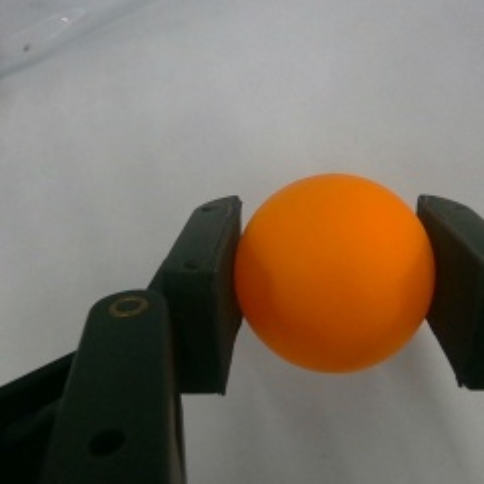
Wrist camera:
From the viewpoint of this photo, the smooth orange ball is 8.3 cm away.
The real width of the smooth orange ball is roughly 4.1 cm.
